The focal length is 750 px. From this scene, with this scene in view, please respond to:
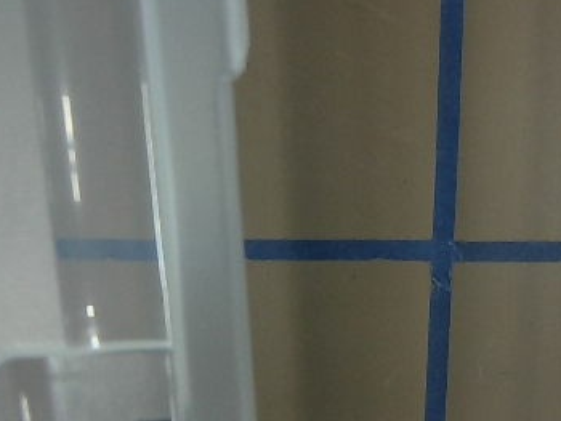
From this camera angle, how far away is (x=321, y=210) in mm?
333

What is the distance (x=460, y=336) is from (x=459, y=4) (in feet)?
0.50

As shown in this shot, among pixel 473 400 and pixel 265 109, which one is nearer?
pixel 265 109

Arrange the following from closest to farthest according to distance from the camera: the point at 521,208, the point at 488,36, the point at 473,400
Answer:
the point at 488,36 < the point at 521,208 < the point at 473,400

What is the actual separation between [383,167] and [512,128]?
0.06m

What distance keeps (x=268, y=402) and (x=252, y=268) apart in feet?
0.22

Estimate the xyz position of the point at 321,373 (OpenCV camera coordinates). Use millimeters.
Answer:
(19, 77, 355)

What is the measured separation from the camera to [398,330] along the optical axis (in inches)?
13.67

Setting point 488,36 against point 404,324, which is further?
point 404,324

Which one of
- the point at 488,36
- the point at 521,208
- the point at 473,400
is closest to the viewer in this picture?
the point at 488,36

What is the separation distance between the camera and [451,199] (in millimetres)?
329

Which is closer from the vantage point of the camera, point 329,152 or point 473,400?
point 329,152

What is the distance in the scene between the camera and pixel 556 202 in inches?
12.86

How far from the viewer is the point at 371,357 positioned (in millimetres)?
352

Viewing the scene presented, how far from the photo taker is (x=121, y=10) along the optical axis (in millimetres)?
313

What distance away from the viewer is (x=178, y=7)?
0.31m

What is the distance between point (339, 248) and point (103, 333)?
0.12m

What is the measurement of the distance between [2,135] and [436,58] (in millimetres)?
189

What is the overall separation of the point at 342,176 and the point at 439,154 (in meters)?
0.04

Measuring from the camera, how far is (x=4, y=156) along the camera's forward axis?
0.33 m

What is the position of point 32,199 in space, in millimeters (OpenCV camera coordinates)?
(-108, -5, 337)

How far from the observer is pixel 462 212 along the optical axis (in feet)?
1.08

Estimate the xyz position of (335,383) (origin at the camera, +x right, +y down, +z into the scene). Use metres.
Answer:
(0.026, 0.081, 0.356)
